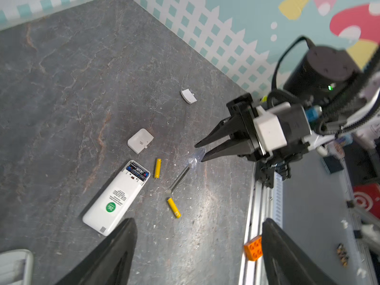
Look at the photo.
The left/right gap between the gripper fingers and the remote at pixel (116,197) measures 15 cm to the left.
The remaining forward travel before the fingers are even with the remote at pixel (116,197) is 16 cm.
